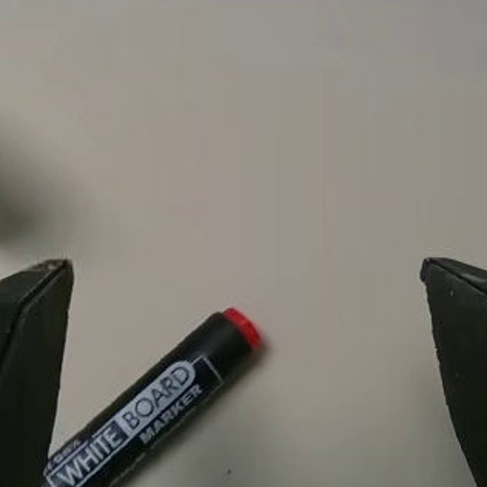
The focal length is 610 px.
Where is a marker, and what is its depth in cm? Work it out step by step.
Location: (114, 443)
Endpoints: (82, 432), (122, 476)
Size in the image = √((122 − 82)² + (476 − 432)²) = 59 px
Actual size ≈ 1.7 cm
Depth = focal length × actual size ÷ size in the image = 610 × 1.7 ÷ 59 = 17.6 cm
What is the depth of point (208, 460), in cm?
18.0
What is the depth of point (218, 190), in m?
0.23
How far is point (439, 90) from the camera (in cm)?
24.6
